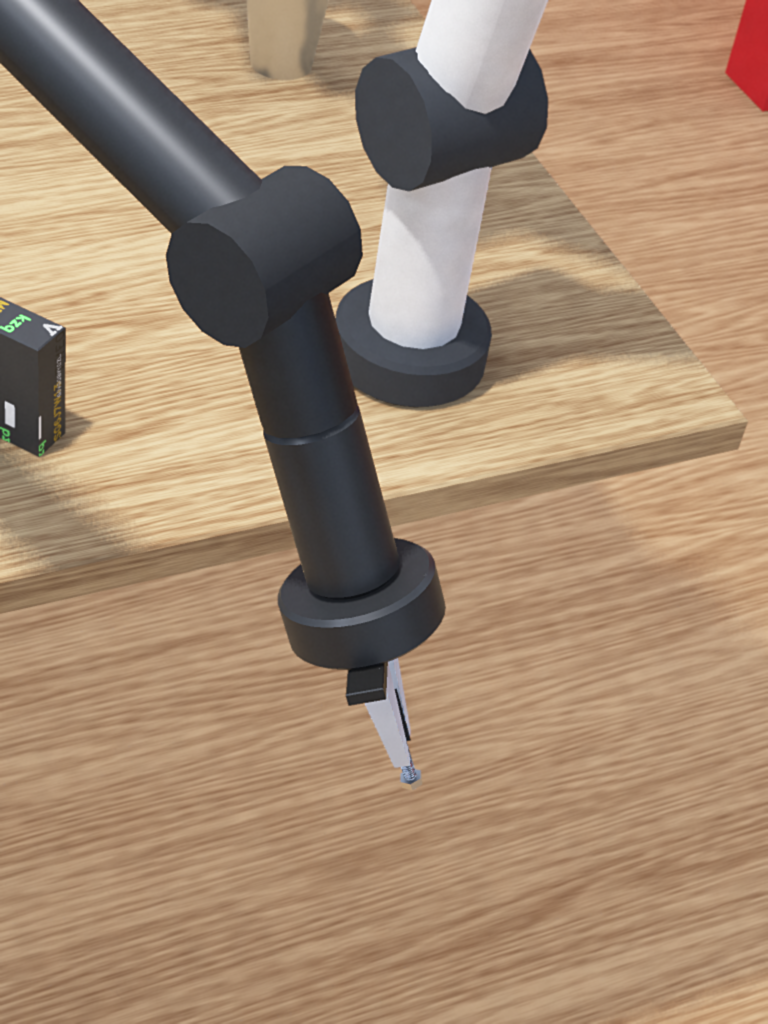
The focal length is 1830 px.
the spot at (283, 554) z distance from camera: 2.2 metres
camera-to-spot at (127, 27) distance: 1.5 metres
relative depth the spot at (14, 348) wrt the spot at (121, 140): 0.4 metres
the spot at (488, 245) ↔ the spot at (14, 348) distance: 0.4 metres
the spot at (268, 26) depth estimate: 1.4 metres
depth at the spot at (102, 238): 1.3 metres
the spot at (488, 245) distance from lens: 1.3 metres
